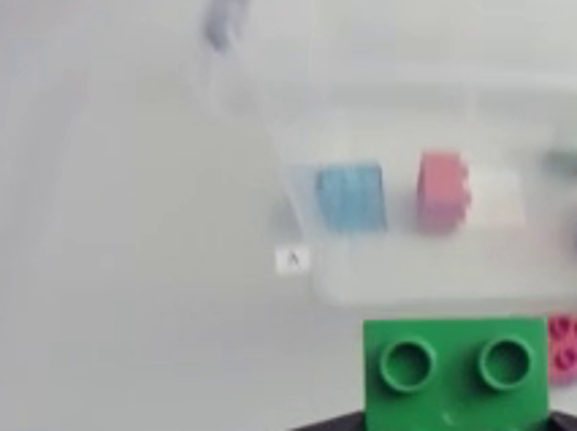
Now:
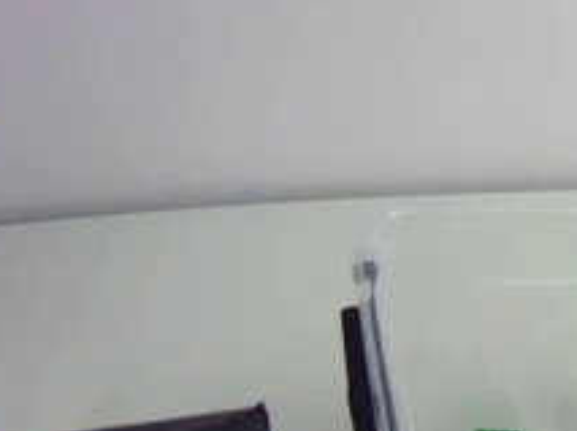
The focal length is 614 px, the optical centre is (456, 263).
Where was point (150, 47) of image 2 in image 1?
out of view
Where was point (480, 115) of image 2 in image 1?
out of view
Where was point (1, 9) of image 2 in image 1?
out of view
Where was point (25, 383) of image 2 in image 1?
out of view
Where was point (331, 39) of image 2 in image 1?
out of view
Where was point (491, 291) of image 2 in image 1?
out of view
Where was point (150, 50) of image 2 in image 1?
out of view
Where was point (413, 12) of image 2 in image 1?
out of view
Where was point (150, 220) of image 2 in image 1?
out of view
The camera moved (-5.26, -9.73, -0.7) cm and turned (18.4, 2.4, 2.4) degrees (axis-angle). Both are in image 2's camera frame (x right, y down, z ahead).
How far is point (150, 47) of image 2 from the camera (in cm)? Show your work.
Same point in image 1: out of view, so can't triangulate
Estimated depth ≈ 42.4 cm
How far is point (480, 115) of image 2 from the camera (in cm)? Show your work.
Same point in image 1: out of view, so can't triangulate
Estimated depth ≈ 56.2 cm
